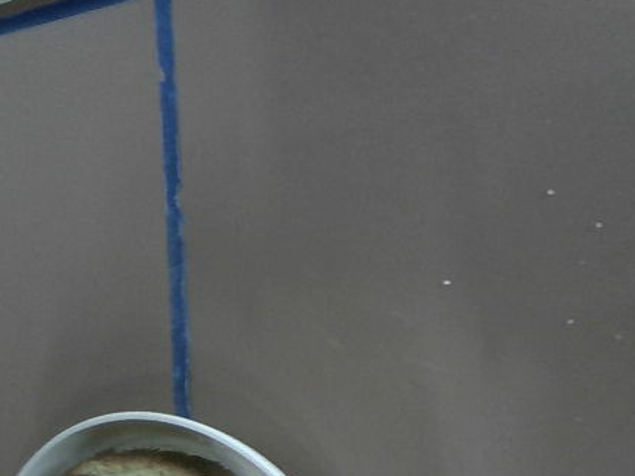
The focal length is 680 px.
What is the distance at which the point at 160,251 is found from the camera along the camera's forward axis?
0.323 m

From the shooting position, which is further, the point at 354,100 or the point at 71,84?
the point at 71,84

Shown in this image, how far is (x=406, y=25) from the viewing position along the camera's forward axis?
0.277 metres

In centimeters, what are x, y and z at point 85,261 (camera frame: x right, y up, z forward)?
(-11.6, -1.2, 34.0)

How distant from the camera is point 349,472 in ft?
0.935

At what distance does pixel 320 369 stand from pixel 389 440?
0.041 meters

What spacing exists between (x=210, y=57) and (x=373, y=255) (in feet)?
0.394

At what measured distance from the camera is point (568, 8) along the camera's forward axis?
0.831 ft

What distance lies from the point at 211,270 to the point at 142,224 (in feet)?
0.144

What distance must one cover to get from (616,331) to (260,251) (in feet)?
0.487

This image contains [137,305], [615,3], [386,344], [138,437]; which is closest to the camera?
[615,3]

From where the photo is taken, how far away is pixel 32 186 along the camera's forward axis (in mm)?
354

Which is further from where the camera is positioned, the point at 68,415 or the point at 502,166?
the point at 68,415

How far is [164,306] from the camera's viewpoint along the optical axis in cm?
32.2

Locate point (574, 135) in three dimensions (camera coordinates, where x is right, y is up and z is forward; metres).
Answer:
(0.096, 0.038, 0.252)

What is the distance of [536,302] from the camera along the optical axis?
0.257m

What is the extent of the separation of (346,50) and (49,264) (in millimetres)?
187

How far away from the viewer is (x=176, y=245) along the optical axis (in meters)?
0.320

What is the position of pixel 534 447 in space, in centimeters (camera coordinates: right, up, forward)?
(8.2, -8.0, 25.7)

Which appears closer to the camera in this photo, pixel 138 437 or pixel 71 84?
pixel 138 437

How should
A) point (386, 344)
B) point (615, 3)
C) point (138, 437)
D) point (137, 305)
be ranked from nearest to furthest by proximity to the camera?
1. point (615, 3)
2. point (386, 344)
3. point (138, 437)
4. point (137, 305)

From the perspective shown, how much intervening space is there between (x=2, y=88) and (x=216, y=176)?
0.464 feet

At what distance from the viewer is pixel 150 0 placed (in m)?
0.326
